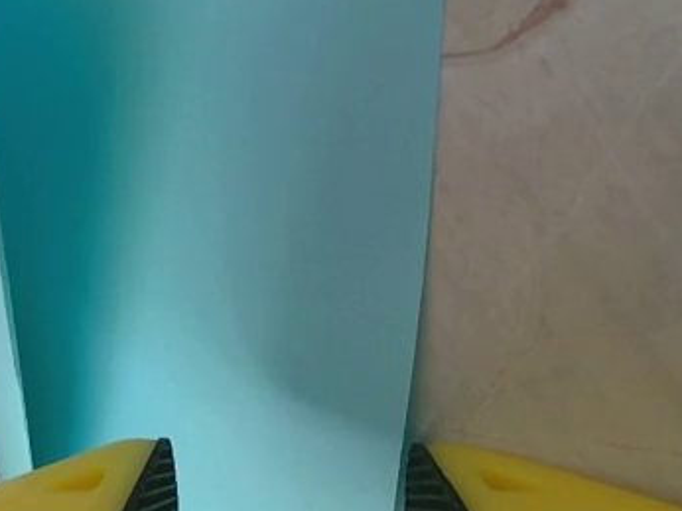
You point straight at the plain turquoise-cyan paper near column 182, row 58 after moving 14 mm left and 44 mm up.
